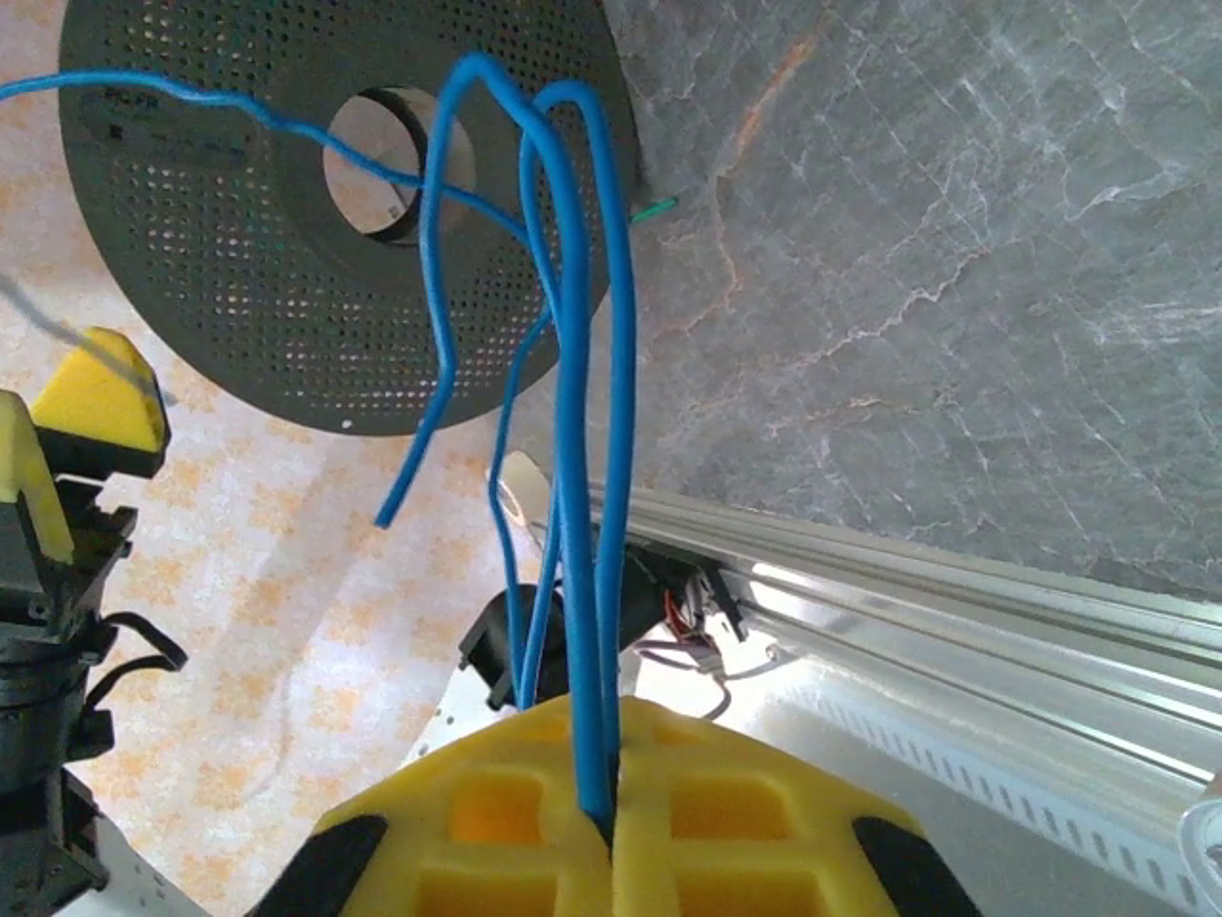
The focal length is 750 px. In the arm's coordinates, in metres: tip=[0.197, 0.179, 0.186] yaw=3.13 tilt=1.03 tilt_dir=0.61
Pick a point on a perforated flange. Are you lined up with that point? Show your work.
Perforated flange: at (218, 228)
Going straight down, the gripper lands: right of the image
Offset right in the image ≈ -0.214 m
Offset up in the image ≈ -0.060 m
Image right, in the arm's axes = (cos(yaw), sin(yaw)) = (cos(3.13), sin(3.13)) = (-1.000, 0.012)
Image up, in the arm's axes = (-sin(yaw), cos(yaw)) = (-0.012, -1.000)
Move = offset right × image right + offset up × image up = -0.214 × (-1.000, 0.012) + (-0.060) × (-0.012, -1.000) = (0.215, 0.057) m
Target = tip + move = (0.197, 0.179) + (0.215, 0.057) = (0.412, 0.236) m
Distance to move = √(0.215² + 0.057²) = 0.222 m
Lined up (within 0.02 m)? 0.222 ≥ 0.02, so no
